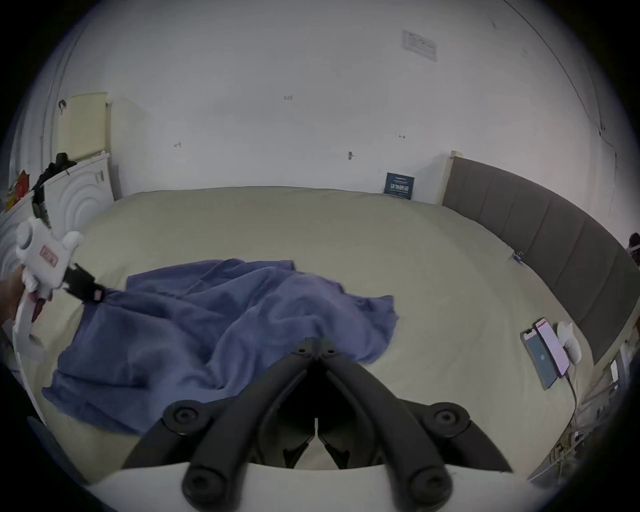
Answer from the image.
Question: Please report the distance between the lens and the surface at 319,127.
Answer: Close to 80.4 cm.

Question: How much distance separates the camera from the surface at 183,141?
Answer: Around 75.6 cm.

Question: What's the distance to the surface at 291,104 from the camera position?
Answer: The depth is 73.0 cm.

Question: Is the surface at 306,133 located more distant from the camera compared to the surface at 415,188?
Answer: no

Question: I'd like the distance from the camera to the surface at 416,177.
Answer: The camera is 95.0 cm from the surface at 416,177.

